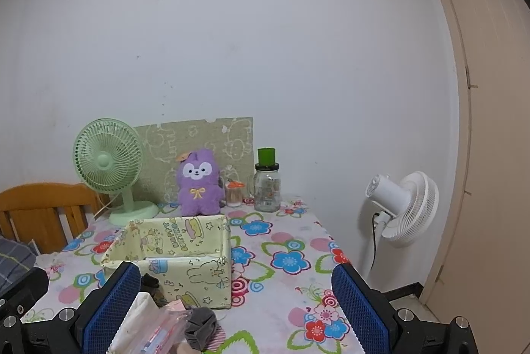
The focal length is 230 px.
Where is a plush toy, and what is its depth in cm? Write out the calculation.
Position in the image: (200, 193)
Endpoints: (177, 183), (218, 181)
Apparent size = √((218 − 177)² + (183 − 181)²) = 41 px
True size ≈ 12.9 cm
Distance from the camera = focal length × true size / apparent size = 230 × 12.9 / 41 = 72.4 cm
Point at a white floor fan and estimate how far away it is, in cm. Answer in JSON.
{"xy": [408, 204], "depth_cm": 63.6}
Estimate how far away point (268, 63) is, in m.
0.689
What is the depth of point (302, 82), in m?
0.712
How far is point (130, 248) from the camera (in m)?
0.404
